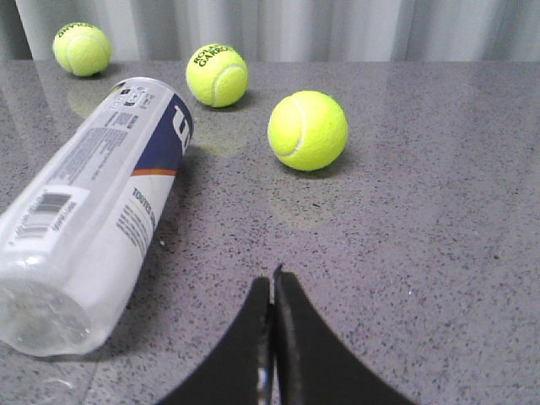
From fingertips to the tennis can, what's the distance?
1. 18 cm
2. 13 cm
2

